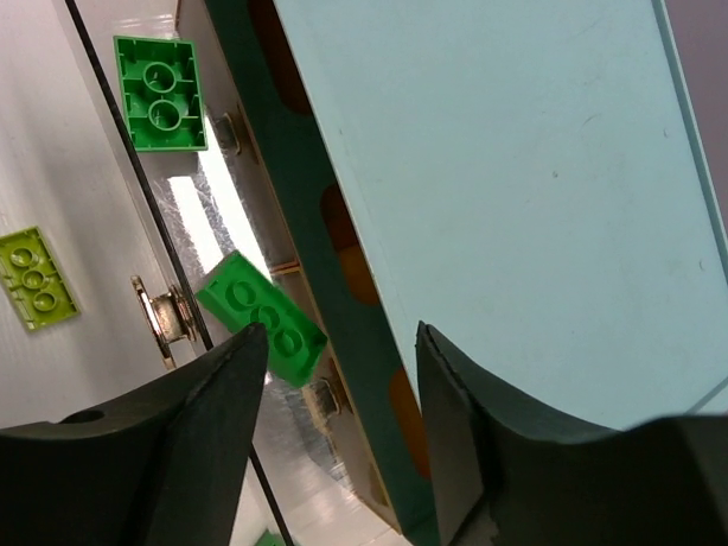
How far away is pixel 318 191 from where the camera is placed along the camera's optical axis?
249 mm

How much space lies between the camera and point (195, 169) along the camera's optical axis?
0.372 m

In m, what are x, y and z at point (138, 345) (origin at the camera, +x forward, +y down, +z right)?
(0.345, 0.055, -0.170)

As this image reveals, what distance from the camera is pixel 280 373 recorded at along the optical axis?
221 millimetres

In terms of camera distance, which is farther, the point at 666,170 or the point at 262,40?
the point at 666,170

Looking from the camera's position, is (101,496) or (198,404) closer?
(101,496)

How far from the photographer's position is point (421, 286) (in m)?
0.186

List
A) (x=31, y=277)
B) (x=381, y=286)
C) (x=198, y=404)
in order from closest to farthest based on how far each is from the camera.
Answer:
(x=198, y=404) < (x=381, y=286) < (x=31, y=277)

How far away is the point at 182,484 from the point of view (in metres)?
0.080

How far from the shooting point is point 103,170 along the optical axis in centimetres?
34.3

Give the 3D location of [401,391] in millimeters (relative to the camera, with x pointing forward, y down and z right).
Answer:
(259, 66, 21)

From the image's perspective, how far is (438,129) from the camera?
19.4 cm

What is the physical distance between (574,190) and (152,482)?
8.70 inches

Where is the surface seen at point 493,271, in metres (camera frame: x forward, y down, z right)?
(0.203, -0.001, 0.057)

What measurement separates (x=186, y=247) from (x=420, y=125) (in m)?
0.242

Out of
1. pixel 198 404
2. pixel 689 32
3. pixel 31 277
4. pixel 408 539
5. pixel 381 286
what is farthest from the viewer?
pixel 689 32

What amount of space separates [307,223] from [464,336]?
10.2 cm

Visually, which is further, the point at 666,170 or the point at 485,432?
the point at 666,170

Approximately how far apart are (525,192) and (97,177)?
11.89 inches

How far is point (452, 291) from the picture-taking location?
0.192m

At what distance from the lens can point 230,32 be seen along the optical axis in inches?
9.18

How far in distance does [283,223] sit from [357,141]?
0.081 metres

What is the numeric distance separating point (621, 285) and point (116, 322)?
0.333m
